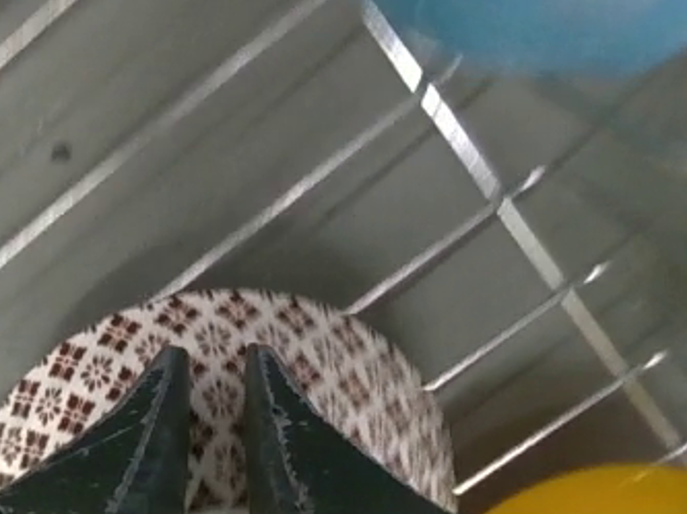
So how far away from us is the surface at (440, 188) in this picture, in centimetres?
Approximately 20.7 centimetres.
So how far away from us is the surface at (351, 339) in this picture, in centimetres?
Approximately 18.6 centimetres.
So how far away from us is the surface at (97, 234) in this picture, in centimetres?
Approximately 19.0 centimetres.
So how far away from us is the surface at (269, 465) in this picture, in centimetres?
Approximately 9.4 centimetres.
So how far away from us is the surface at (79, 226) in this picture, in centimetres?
Approximately 18.9 centimetres.
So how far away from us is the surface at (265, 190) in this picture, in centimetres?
Approximately 19.7 centimetres.
